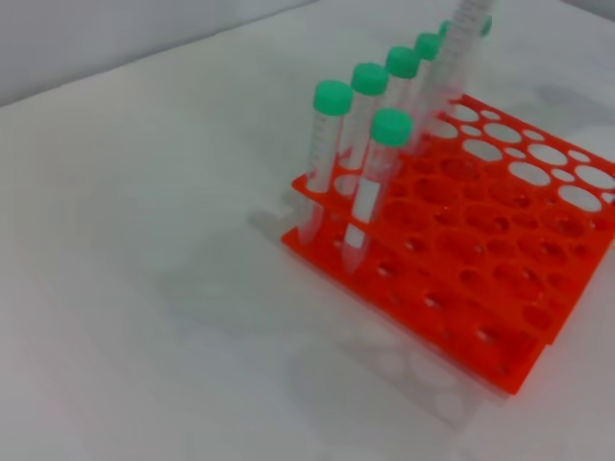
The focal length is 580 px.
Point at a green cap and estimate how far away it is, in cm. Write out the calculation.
Pixel: (391, 125)
Endpoints: (372, 122), (409, 132)
Size in pixels = √((409 - 372)² + (132 - 122)²) = 38 px
Actual size ≈ 1.9 cm
Depth = focal length × actual size / size in pixels = 580 × 1.9 / 38 = 29.0 cm
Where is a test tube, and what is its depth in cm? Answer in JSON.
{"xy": [333, 95], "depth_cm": 30.8}
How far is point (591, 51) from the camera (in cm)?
73.6
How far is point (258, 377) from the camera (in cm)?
31.0
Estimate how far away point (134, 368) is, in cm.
30.4
